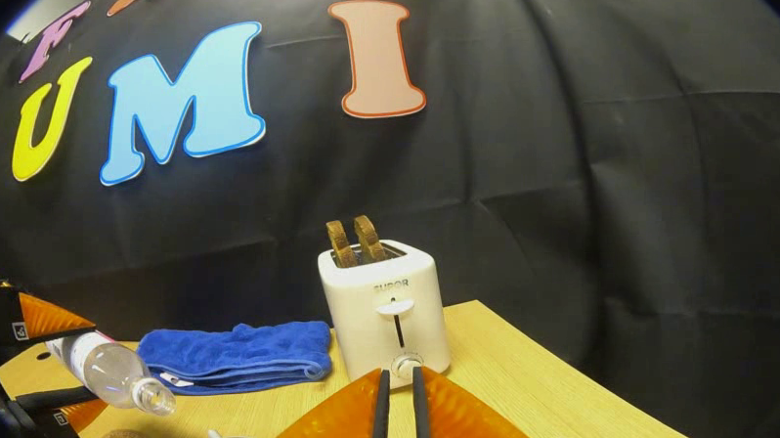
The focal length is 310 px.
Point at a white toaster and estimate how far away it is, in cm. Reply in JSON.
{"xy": [384, 303], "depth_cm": 30.0}
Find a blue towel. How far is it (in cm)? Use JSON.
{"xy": [245, 359], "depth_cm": 36.0}
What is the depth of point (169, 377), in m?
0.309
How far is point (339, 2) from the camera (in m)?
0.468
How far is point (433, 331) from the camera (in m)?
0.322
